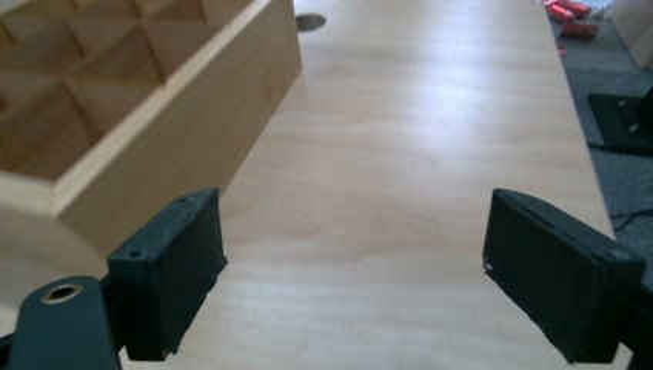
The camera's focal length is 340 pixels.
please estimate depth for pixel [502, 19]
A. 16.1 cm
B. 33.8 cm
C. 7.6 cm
B
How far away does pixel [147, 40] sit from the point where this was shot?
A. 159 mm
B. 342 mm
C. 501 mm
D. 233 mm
D
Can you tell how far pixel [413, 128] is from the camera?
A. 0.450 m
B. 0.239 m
B
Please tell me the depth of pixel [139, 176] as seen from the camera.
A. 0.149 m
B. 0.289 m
A
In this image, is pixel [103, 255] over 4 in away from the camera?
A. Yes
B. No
A
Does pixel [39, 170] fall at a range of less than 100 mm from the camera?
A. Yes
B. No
B
